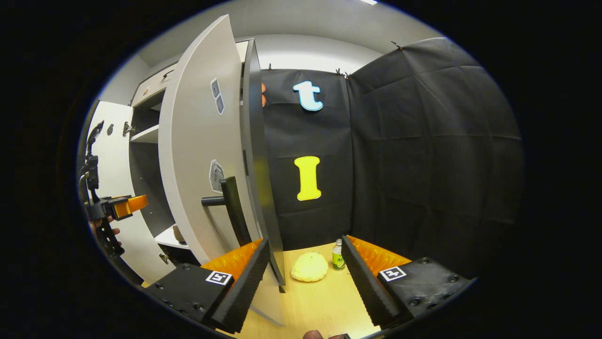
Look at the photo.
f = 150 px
The point at (303, 196) appears at a camera distance of 105 cm.
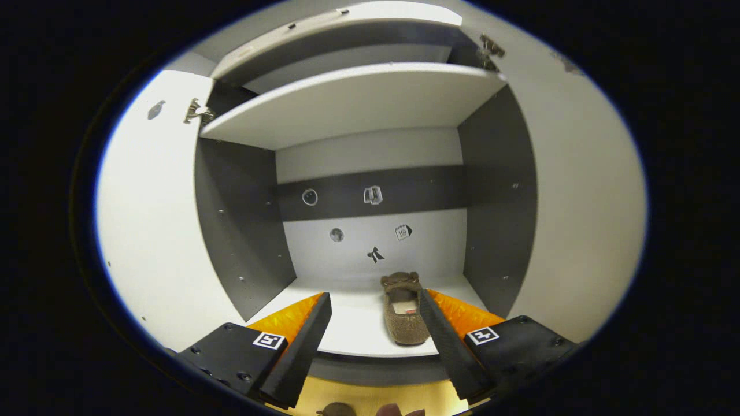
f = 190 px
The point at (402, 148) appears at a camera distance of 44 cm.
